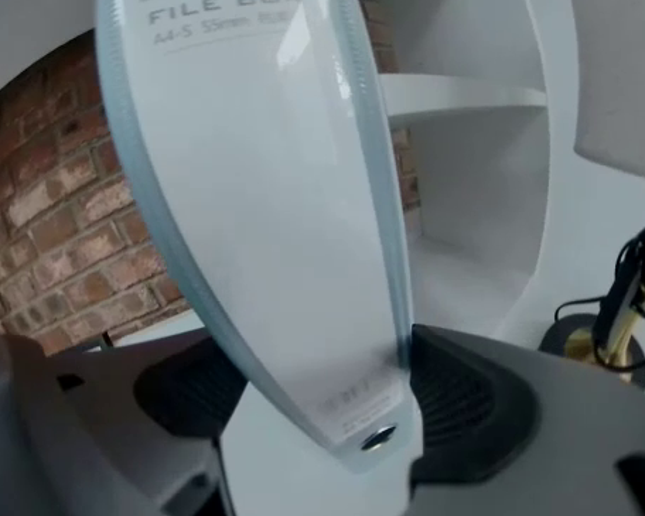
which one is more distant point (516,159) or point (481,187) Ranking point (516,159) and point (481,187) by depth, the farther comes out as point (481,187).
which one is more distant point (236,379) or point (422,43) Ranking point (236,379) and point (422,43) by depth, the farther comes out as point (422,43).
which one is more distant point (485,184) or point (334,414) Ranking point (485,184) and point (334,414) by depth, the farther comes out as point (485,184).
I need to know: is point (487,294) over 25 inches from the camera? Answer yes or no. no
